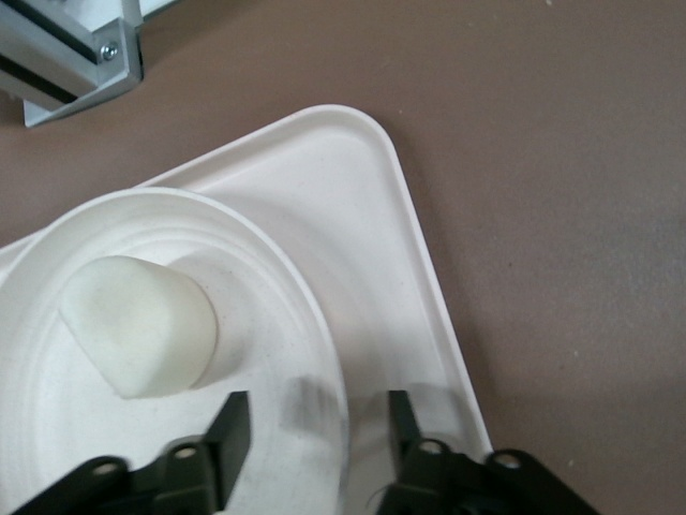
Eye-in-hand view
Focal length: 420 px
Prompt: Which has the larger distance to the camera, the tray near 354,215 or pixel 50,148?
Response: pixel 50,148

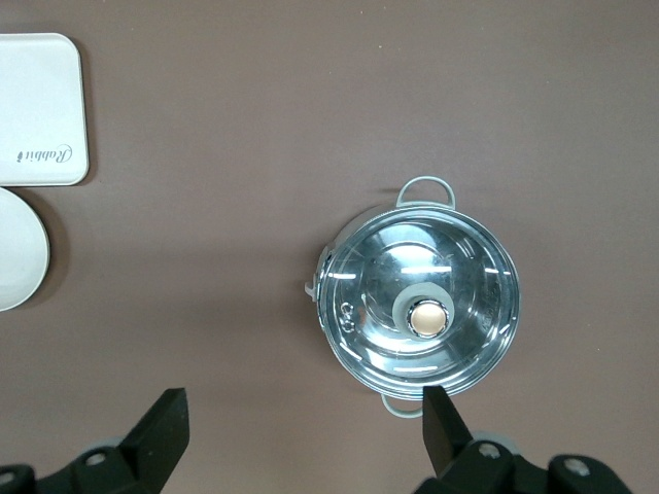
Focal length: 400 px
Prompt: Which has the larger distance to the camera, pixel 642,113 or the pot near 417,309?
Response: pixel 642,113

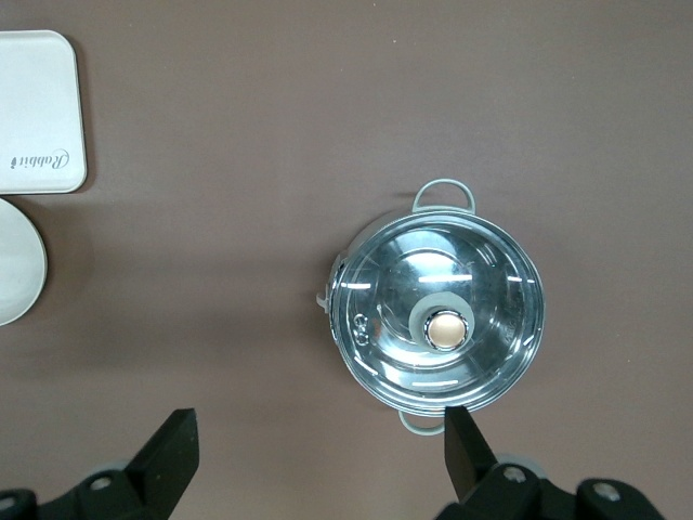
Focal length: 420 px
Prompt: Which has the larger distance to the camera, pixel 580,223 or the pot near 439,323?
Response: pixel 580,223

